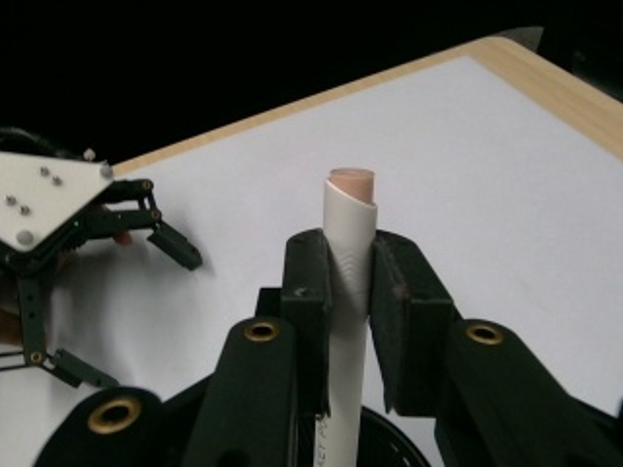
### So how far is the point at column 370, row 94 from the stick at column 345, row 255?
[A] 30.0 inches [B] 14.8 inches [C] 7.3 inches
[B] 14.8 inches

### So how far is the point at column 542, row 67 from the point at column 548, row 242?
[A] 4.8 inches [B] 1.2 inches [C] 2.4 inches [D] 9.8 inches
[D] 9.8 inches

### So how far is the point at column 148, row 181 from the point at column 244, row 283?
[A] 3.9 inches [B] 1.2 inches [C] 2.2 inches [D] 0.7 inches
[A] 3.9 inches

